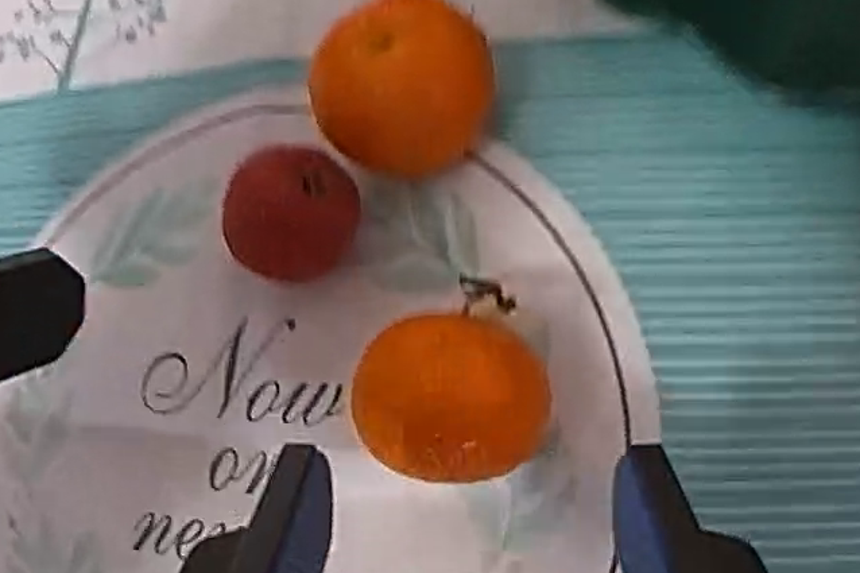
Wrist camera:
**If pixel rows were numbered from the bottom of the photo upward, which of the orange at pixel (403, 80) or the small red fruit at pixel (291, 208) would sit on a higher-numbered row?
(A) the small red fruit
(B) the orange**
B

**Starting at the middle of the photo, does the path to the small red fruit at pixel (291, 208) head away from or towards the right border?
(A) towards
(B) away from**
B

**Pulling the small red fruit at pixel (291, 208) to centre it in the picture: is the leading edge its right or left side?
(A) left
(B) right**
B

